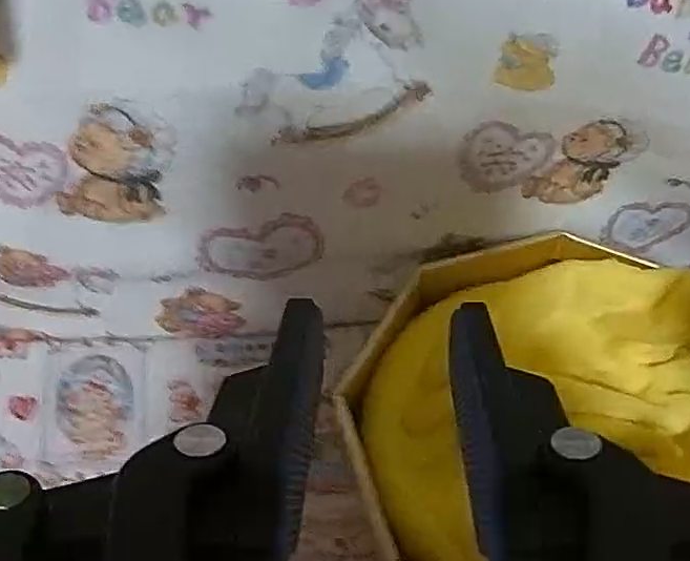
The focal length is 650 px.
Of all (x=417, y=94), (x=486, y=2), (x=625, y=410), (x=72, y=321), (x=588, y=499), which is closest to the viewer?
(x=588, y=499)

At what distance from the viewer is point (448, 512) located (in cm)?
16.0

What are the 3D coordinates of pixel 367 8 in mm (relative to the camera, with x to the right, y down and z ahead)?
(4, -58, 130)

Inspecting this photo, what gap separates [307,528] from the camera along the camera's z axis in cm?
18.2

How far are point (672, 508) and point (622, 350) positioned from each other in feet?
0.418

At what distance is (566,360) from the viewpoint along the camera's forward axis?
0.195 metres

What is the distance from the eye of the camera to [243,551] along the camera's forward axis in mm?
74

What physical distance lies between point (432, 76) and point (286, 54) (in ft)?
0.117

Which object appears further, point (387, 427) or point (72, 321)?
point (72, 321)

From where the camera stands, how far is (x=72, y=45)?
0.126 metres

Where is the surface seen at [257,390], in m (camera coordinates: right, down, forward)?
(-0.013, 0.017, 0.098)

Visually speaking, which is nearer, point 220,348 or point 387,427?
point 387,427

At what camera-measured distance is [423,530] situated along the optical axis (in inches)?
6.04

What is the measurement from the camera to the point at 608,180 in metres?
0.186

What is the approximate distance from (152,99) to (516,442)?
4.24 inches

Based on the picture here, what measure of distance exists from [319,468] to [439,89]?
118mm

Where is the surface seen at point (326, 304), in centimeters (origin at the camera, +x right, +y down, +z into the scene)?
(-0.6, 0.8, 21.0)

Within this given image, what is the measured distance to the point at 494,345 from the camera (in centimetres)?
10.7

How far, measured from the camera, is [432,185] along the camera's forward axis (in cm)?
17.6

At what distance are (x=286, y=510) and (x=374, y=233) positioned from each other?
0.385ft

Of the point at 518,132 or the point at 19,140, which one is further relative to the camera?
the point at 518,132

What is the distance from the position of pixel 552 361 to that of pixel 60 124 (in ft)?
0.512

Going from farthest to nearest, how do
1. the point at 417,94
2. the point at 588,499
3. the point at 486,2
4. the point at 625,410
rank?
the point at 625,410
the point at 417,94
the point at 486,2
the point at 588,499
